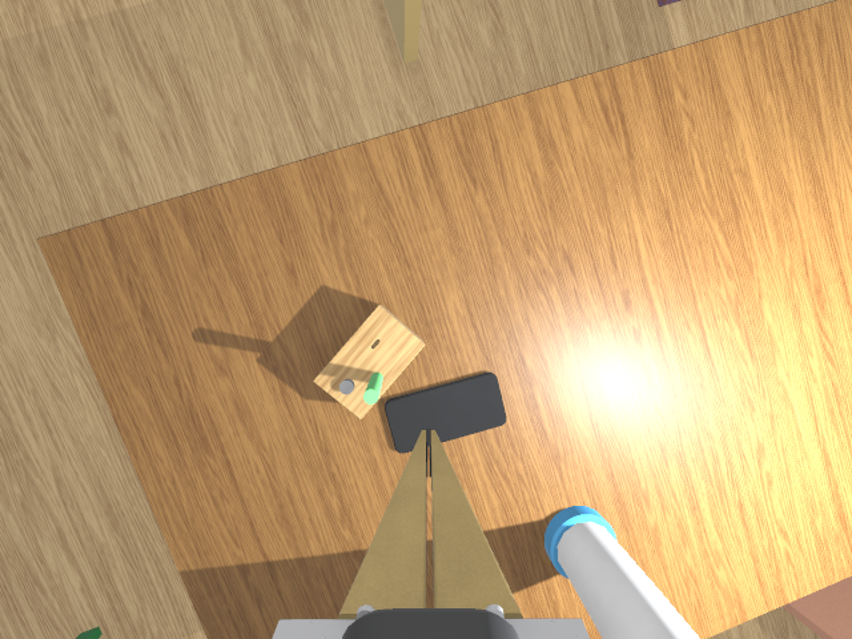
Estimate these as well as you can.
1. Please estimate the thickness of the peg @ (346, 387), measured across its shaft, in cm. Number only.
1.5
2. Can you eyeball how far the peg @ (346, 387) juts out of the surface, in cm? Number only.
0.7
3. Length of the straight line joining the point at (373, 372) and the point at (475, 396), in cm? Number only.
13.5
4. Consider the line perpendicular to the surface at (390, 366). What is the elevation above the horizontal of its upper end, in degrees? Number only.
90
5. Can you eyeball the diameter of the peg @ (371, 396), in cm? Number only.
1.3
